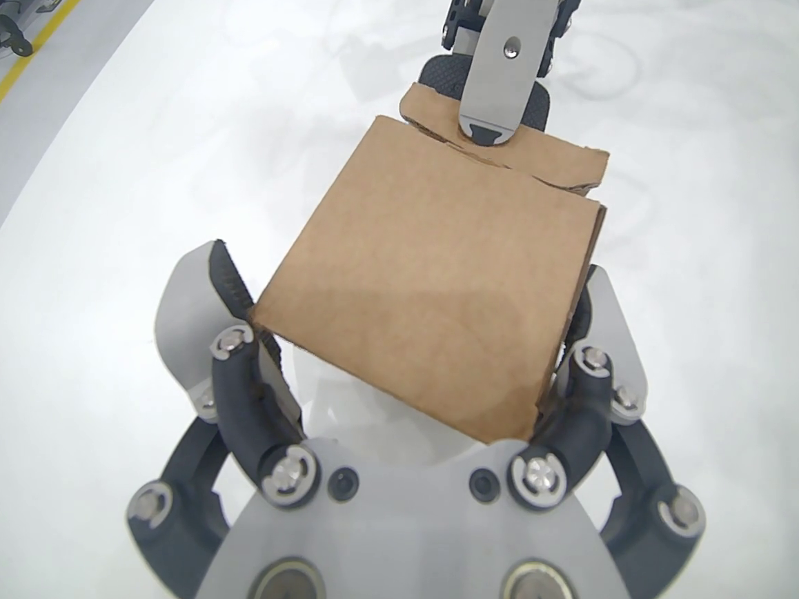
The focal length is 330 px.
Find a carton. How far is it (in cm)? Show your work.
Location: (446, 241)
Opposite edges: (385, 391), (476, 145)
Apparent size = √((476 - 385)² + (391 - 145)²) = 262 px
True size ≈ 8.9 cm
Depth = focal length × true size / apparent size = 330 × 8.9 / 262 = 11.2 cm
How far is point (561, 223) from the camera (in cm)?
11.0
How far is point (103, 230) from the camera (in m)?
0.185
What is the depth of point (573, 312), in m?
0.102
